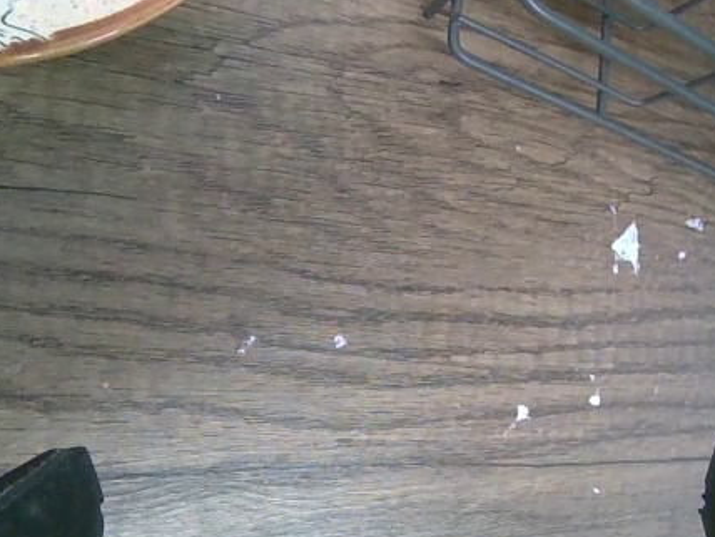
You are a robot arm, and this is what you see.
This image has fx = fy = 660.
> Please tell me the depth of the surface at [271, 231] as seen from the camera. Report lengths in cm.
About 17.7 centimetres.
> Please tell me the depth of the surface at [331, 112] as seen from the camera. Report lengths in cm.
About 18.8 centimetres.
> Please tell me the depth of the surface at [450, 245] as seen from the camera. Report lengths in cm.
About 20.2 centimetres.
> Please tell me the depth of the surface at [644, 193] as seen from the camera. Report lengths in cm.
About 24.5 centimetres.
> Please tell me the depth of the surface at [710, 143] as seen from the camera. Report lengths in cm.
About 26.7 centimetres.
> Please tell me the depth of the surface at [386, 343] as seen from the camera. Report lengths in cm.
About 18.9 centimetres.
